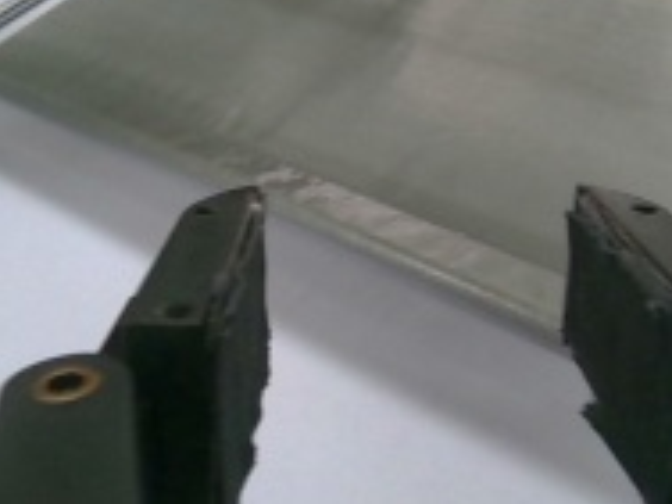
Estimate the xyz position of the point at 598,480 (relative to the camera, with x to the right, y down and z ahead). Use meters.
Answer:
(0.081, 0.070, 0.241)

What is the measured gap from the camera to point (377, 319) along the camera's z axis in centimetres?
29.3

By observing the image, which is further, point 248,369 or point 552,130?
point 552,130

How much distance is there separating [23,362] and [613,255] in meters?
0.27

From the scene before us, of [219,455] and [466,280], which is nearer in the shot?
[219,455]

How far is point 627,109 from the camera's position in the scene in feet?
1.13

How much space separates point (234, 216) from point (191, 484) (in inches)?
1.27

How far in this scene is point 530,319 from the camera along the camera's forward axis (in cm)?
27.6

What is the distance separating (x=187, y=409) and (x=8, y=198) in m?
0.33

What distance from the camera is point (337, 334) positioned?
29.1cm

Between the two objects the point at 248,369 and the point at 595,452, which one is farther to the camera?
the point at 595,452

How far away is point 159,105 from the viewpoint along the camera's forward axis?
1.306 ft

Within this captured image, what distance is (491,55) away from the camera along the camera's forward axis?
0.38 m

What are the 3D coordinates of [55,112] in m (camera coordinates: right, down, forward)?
(-0.147, -0.074, 0.407)

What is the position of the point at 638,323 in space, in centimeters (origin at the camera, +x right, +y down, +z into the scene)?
(3.1, 0.7, 7.9)

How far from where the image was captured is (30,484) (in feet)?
0.19

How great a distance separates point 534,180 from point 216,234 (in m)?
0.26

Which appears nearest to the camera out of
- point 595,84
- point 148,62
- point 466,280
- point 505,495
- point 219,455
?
point 219,455

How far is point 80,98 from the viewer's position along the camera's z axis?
41.3 cm

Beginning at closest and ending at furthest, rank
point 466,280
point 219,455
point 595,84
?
1. point 219,455
2. point 466,280
3. point 595,84

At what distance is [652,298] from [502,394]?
0.641 feet

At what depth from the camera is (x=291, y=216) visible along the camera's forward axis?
330 millimetres

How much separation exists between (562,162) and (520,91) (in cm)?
5.3
